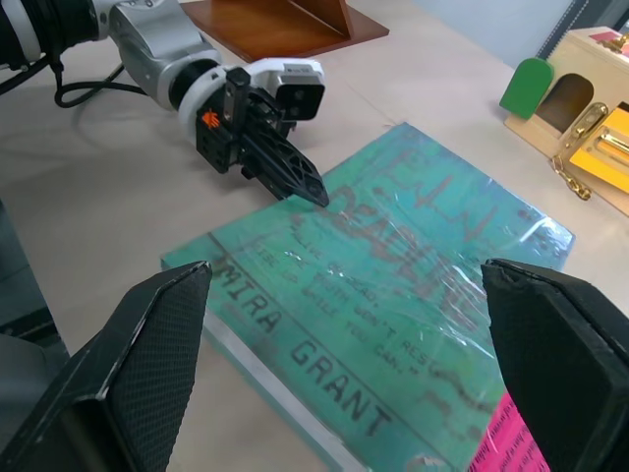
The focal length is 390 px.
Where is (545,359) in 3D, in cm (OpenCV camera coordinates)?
(4.4, 2.3, 7.2)

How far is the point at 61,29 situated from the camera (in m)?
0.25

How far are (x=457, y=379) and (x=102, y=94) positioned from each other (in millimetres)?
377

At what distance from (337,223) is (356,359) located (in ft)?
0.30

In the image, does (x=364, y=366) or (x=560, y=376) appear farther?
(x=364, y=366)

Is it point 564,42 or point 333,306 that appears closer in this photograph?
point 333,306

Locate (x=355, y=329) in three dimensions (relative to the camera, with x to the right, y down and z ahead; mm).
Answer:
(22, 45, 186)

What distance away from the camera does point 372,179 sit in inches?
11.12

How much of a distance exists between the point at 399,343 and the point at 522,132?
42.9 centimetres

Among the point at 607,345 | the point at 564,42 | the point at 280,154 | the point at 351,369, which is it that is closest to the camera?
the point at 607,345

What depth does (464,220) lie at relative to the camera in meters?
0.26

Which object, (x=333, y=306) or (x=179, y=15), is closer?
(x=333, y=306)

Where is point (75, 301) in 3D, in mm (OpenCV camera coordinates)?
(-144, 39, 234)

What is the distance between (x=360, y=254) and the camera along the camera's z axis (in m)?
0.22

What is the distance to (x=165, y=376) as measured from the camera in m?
0.07

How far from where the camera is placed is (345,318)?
0.19 m

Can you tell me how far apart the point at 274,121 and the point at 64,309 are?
0.18m

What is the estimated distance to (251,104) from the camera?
0.27m

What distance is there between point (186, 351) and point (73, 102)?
0.34m

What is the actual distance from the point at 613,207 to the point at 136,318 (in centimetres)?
54.3

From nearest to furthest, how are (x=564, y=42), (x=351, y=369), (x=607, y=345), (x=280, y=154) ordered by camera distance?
(x=607, y=345), (x=351, y=369), (x=280, y=154), (x=564, y=42)

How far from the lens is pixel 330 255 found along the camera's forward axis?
0.22 meters

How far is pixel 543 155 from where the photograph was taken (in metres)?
0.48
